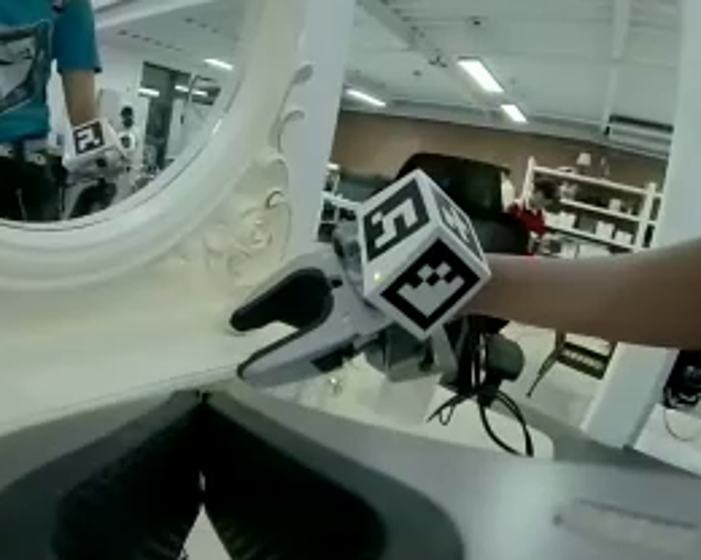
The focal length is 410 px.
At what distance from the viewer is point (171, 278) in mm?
418

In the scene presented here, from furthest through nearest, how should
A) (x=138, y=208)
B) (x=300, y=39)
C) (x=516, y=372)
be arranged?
(x=516, y=372)
(x=300, y=39)
(x=138, y=208)

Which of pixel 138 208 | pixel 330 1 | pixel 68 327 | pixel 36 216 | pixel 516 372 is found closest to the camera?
pixel 36 216

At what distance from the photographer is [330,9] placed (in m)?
0.53

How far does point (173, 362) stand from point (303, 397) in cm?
16.5

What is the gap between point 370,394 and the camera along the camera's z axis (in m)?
0.57

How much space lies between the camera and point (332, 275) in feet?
1.09

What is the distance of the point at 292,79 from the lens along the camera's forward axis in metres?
0.46

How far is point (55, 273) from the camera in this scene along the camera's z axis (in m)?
0.29

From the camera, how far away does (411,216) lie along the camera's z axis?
0.28 meters

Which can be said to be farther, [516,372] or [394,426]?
[516,372]

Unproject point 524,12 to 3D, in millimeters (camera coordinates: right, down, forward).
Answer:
(1575, -2064, 3008)

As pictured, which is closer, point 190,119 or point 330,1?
point 190,119

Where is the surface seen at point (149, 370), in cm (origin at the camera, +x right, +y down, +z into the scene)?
(-16.8, 8.5, 32.6)

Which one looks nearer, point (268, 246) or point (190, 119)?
point (190, 119)

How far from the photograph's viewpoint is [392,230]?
28.2 centimetres

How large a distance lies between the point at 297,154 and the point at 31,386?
434mm

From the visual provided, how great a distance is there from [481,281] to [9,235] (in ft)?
1.18

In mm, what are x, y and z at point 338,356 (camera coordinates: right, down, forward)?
(-8, 58, 321)

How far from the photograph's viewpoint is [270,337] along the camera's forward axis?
0.46 metres

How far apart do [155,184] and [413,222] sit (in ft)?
0.92

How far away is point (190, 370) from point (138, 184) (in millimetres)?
201

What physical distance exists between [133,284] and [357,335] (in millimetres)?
231
